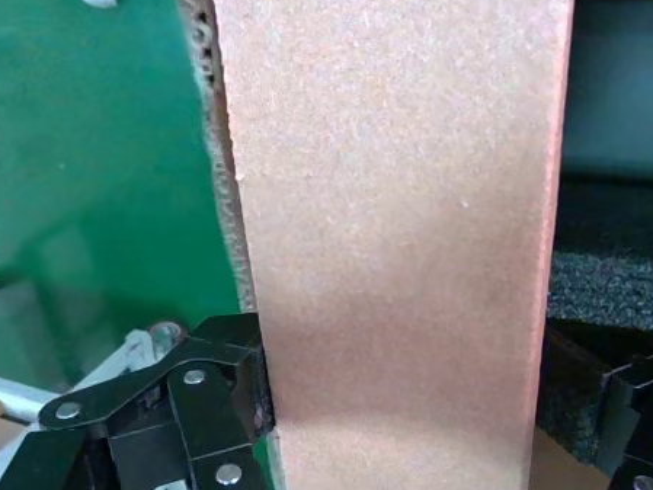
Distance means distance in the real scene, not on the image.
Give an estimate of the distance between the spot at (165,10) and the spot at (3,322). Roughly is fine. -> 147 centimetres
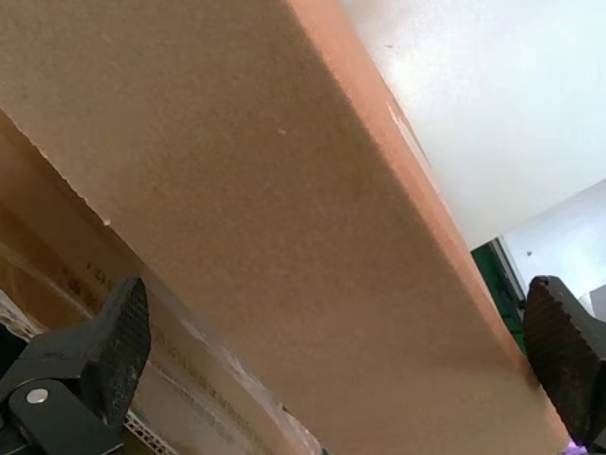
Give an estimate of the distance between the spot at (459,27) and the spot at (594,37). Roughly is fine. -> 8 centimetres
